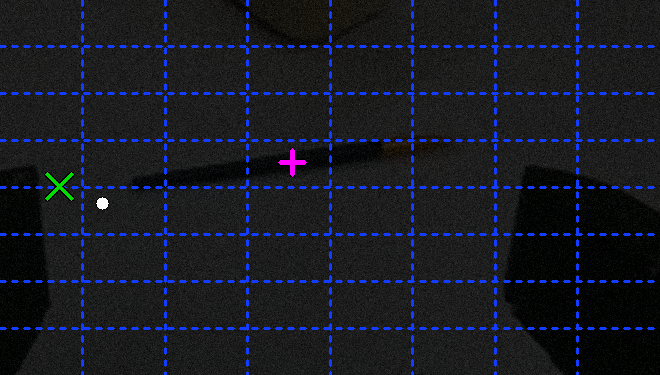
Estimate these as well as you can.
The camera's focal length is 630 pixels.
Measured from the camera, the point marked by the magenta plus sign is 27 centimetres away.
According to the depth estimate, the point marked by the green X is 23 centimetres from the camera.
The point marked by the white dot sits 23 centimetres from the camera.
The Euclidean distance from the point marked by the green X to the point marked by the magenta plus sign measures 10 centimetres.
